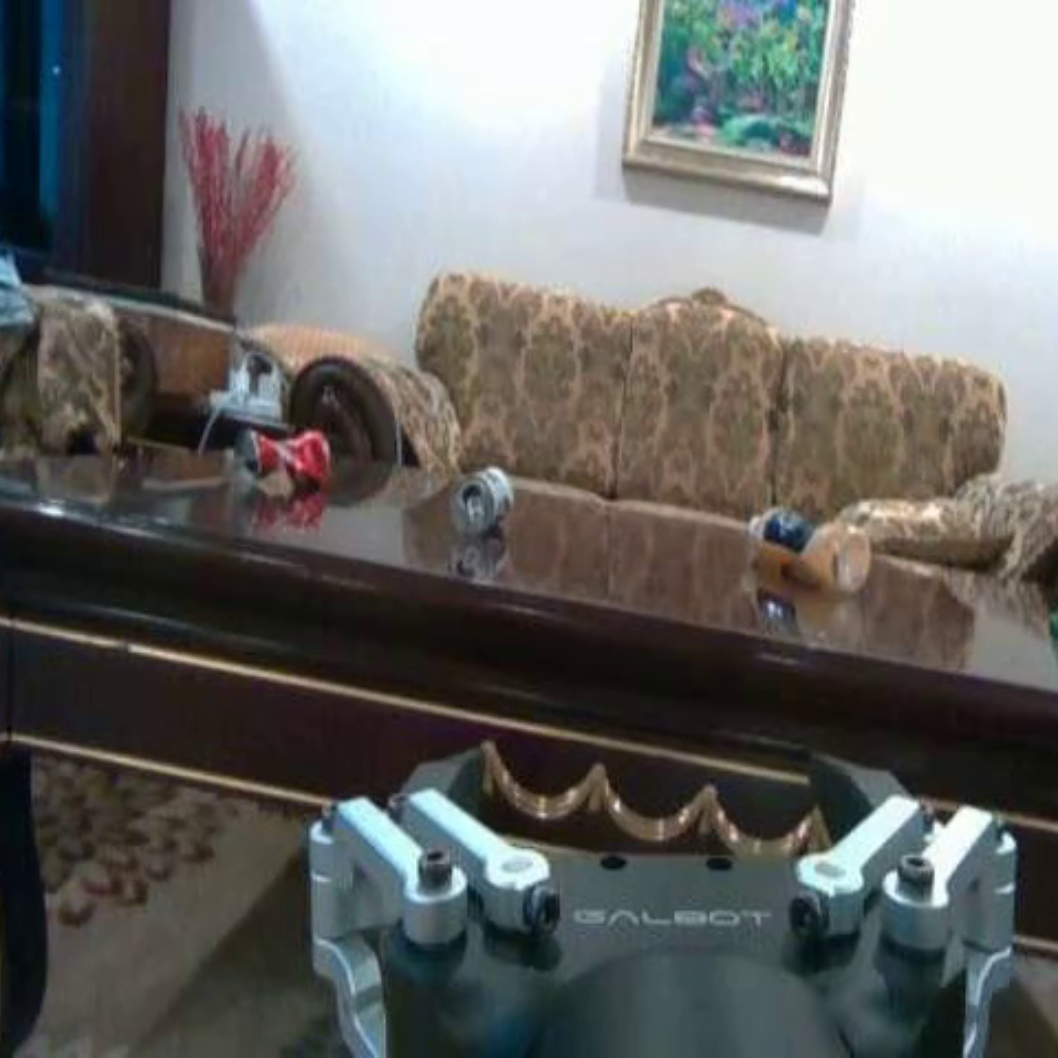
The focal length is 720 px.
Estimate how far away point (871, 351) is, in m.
2.381
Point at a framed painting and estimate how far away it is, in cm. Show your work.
Location: (739, 78)
Edges: (634, 78), (840, 100)
Size in pixels = √((840 − 634)² + (100 − 78)²) = 207 px
True size ≈ 74.1 cm
Distance = focal length × true size ÷ size in pixels = 720 × 74.1 ÷ 207 = 257.7 cm
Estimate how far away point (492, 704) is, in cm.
68.5
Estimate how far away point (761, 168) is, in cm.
259.3
